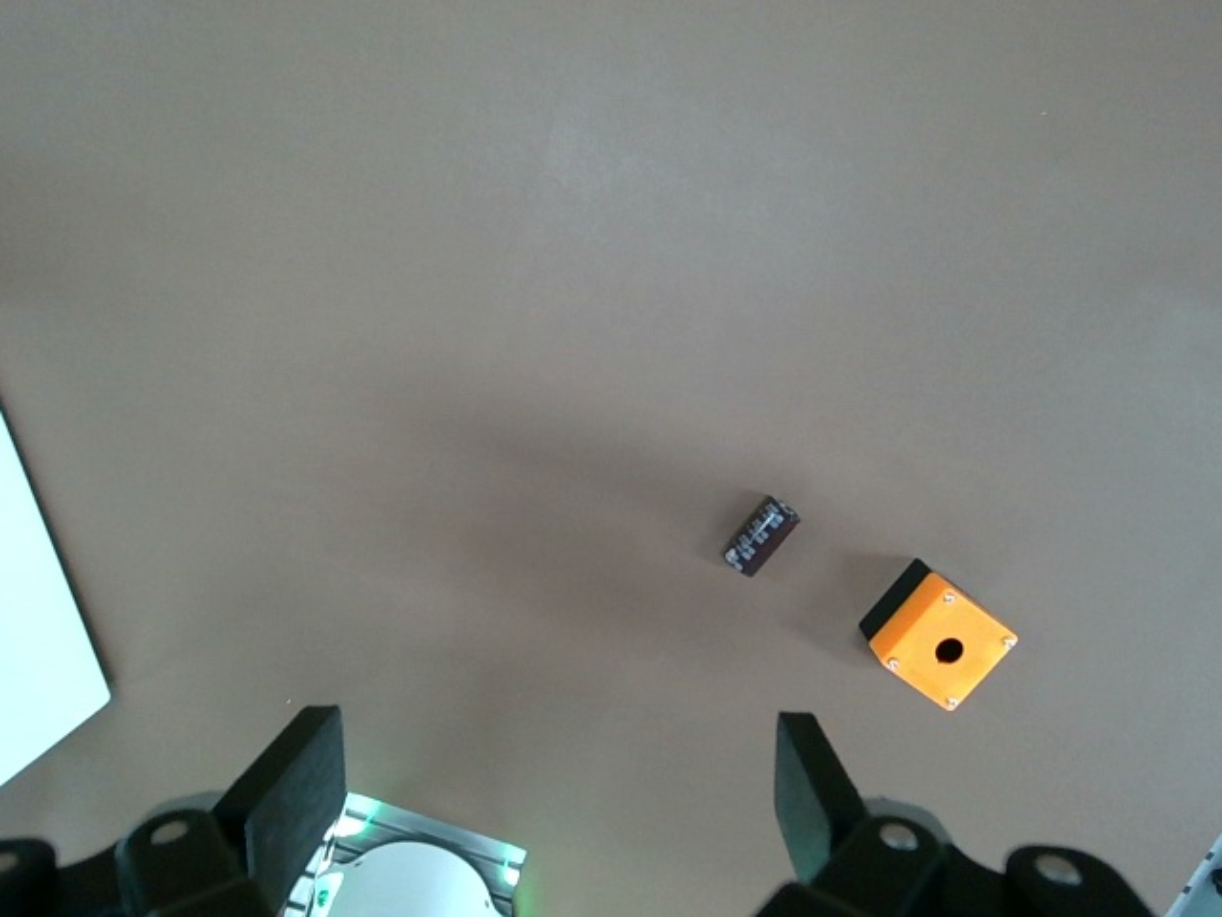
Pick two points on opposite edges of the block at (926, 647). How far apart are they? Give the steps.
True size ~ 8.0 cm
Edge pixels: (901, 679), (968, 596)
Size in the image = sqrt((968 - 901)**2 + (679 - 596)**2) = 107 px
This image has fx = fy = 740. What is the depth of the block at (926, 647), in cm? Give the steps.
Distance = focal length * true size / size in the image = 740 * 8.0 / 107 = 55.3 cm
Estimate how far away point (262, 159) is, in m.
0.544
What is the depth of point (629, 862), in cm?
67.5
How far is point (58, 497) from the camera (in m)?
0.611
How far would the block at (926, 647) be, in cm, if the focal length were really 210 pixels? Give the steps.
Distance = focal length * true size / size in the image = 210 * 8.0 / 107 = 15.7 cm
